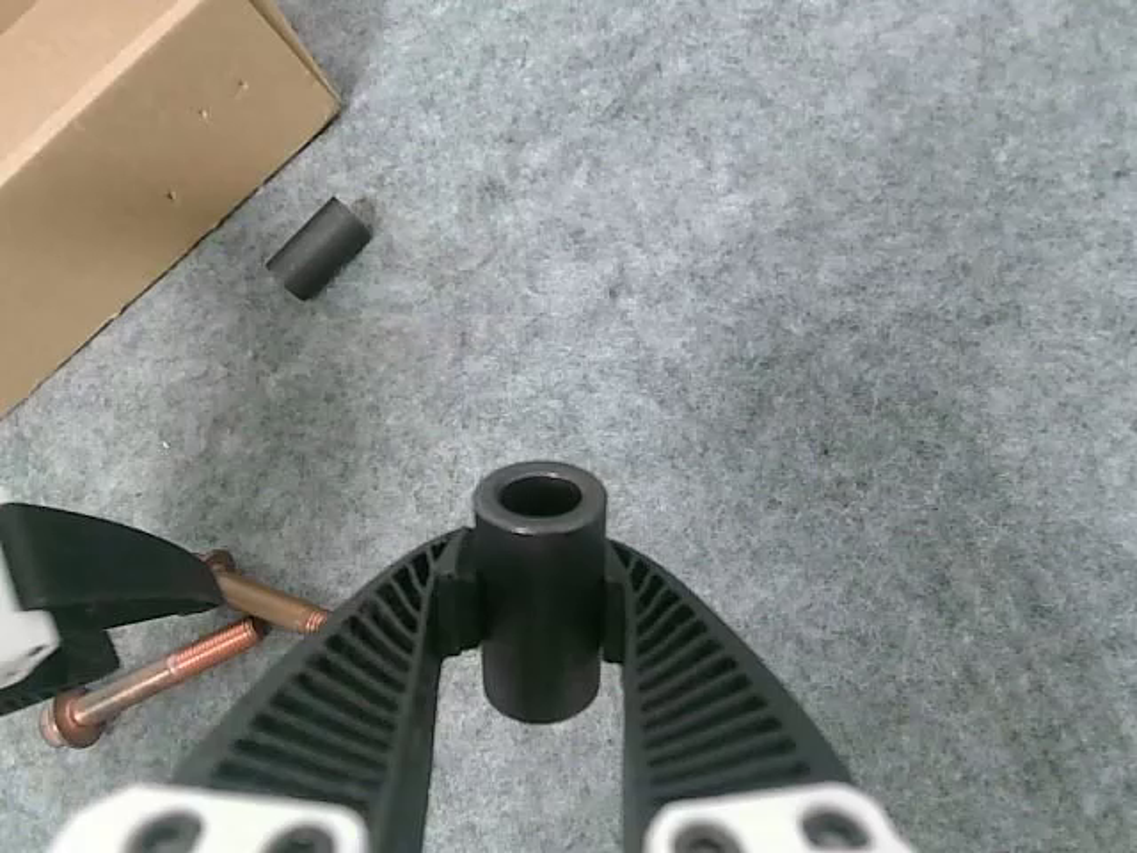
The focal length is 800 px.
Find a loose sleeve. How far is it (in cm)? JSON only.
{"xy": [317, 246], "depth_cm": 27.5}
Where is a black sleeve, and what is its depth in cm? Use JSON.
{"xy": [537, 606], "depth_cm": 11.4}
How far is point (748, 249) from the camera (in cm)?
24.9
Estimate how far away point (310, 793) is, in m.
0.078
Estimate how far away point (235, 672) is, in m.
0.256
